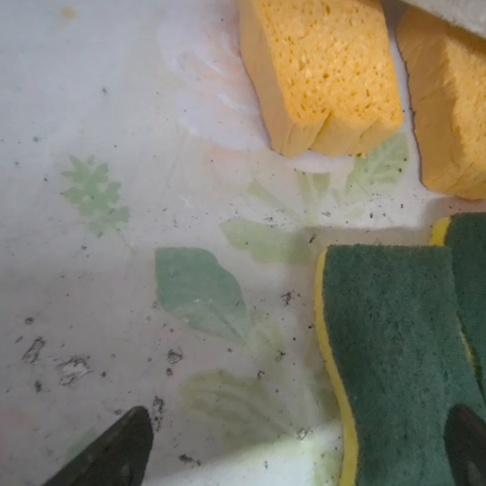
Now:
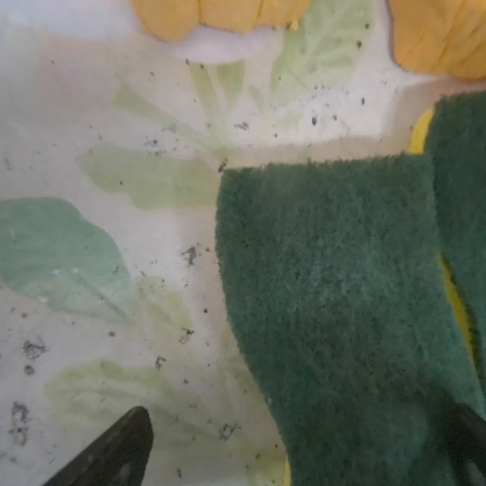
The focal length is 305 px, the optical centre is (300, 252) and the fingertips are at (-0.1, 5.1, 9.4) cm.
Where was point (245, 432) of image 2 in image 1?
[315, 435]
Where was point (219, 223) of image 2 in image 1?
[328, 278]
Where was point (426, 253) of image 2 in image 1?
[449, 309]
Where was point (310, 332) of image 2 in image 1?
[378, 354]
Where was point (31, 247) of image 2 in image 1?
[182, 281]
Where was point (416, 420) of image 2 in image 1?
[443, 425]
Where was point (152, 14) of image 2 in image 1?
[286, 142]
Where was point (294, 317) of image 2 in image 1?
[369, 343]
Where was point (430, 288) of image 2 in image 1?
[451, 332]
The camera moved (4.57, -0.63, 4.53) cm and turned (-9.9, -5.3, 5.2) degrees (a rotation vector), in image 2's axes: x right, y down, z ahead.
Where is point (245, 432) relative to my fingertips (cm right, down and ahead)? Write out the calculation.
Same point in image 1: (315, 435)
Lens distortion: small
Without the rotation = (315, 435) rotated by (9.9, 5.3, -5.2) degrees = (354, 368)
Shift in x = 354 − 245 = 109 px
Pixels from centre = 354 − 300 = 54 px
Depth = (focal length × move right − pixels from centre × move ahead) ÷ shift = (305 × 4.57 − 54 × 4.53) ÷ 109 = (1393.85 − 244.62) ÷ 109 = 1149.23 ÷ 109 = 10.5 cm
Right of the camera ≈ -1.9 cm
Down from the camera ≈ 5.8 cm
From the fingertips = (right, down, depth) − fingertips = (-1.9, 5.8, 10.5) − (-0.1, 5.1, 9.4) = (-1.8, 0.7, 1.1) cm
Would the fingertips close on that exact spot? maybe
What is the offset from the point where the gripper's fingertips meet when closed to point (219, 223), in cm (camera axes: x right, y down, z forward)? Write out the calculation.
Same point in image 1: (328, 278)
Lens distortion: small
Without the rotation = (328, 278) rotated by (9.9, 5.3, -5.2) degrees = (357, 221)
Shift in x = 357 − 219 = 138 px
Pixels from centre = 357 − 300 = 57 px
Depth = (focal length × move right − pixels from centre × move ahead) ÷ shift = (305 × 4.57 − 57 × 4.53) ÷ 138 = (1393.85 − 258.21) ÷ 138 = 1135.64 ÷ 138 = 8.2 cm
Right of the camera = (x − centre x) × depth ÷ focal length = (219 − 300) × 8.2 ÷ 305 = -2.2 cm
Down from the camera = (y − centre y) × depth ÷ focal length = (223 − 252) × 8.2 ÷ 305 = -0.8 cm
From the fingertips = (right, down, depth) − fingertips = (-2.2, -0.8, 8.2) − (-0.1, 5.1, 9.4) = (-2.1, -5.9, -1.2) cm
Would the fingertips close on that exact spot? no
